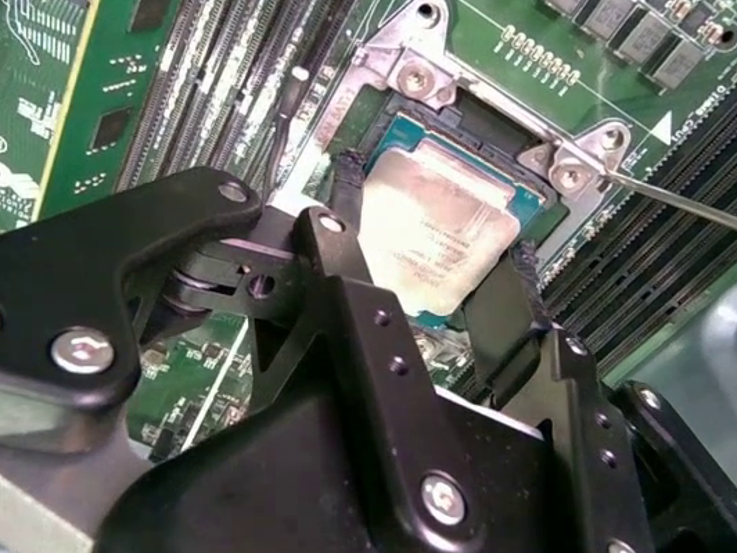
closer to camera: point x=586, y=133 or point x=564, y=309?
Answer: Point x=586, y=133
How far does the camera sit from point x=525, y=60? Roughly is fine.
Answer: 13 cm
What's the depth to the cpu at x=435, y=236? Roughly is fine.
Answer: 14 cm
Is point x=171, y=118 less than 20 cm out from the lens? (yes/no)
Answer: Yes
